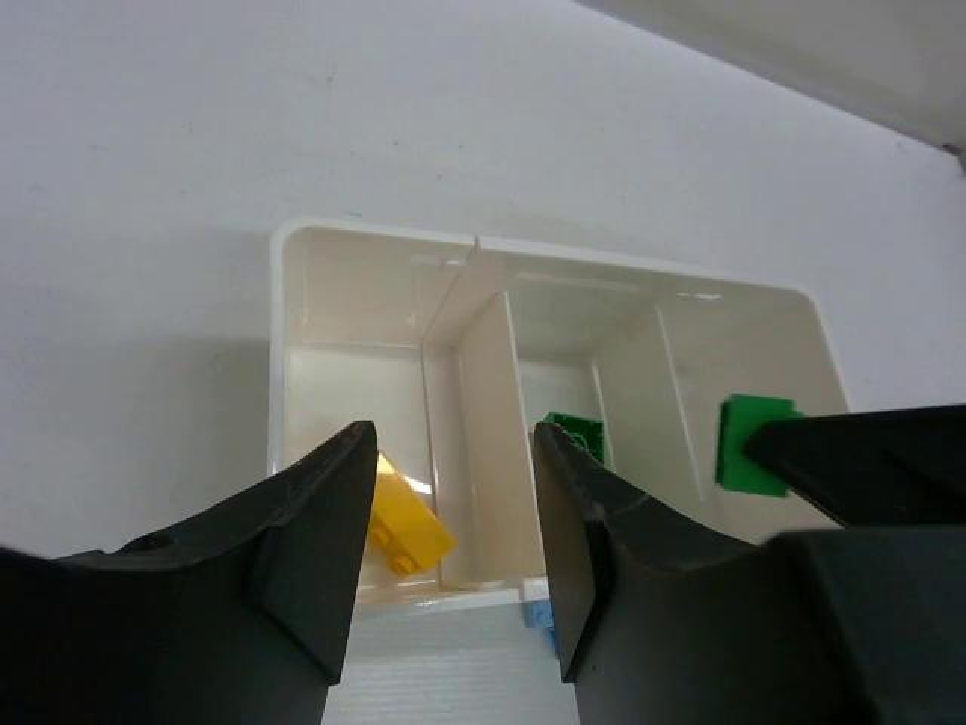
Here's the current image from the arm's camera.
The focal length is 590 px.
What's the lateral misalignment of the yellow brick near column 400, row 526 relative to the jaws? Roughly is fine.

Left by 3cm

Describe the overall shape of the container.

Rectangular with rounded corners

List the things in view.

Divided bin, yellow brick, green blocks, blue block, black gripper fingers, white surface

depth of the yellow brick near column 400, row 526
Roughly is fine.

Approx. 25cm

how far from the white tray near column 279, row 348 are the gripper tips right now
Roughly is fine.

Approx. 8cm

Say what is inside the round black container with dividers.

The divided container is rectangular and off-white, not round and black.

